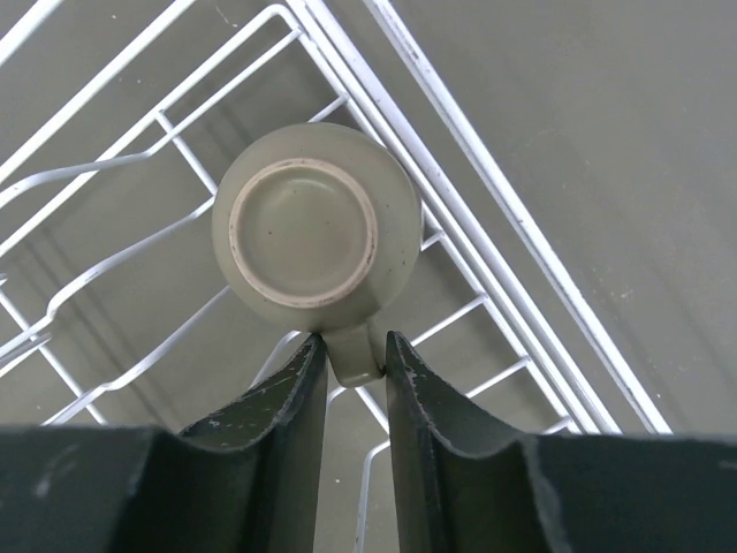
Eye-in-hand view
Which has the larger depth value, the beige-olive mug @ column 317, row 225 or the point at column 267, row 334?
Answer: The point at column 267, row 334.
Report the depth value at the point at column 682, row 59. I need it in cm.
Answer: About 16.8 cm.
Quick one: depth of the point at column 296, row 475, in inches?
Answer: About 3.0 in.
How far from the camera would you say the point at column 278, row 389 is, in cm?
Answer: About 9.5 cm.
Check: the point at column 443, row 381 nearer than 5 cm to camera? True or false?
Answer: False.
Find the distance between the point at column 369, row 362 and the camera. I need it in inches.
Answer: About 5.3 in.
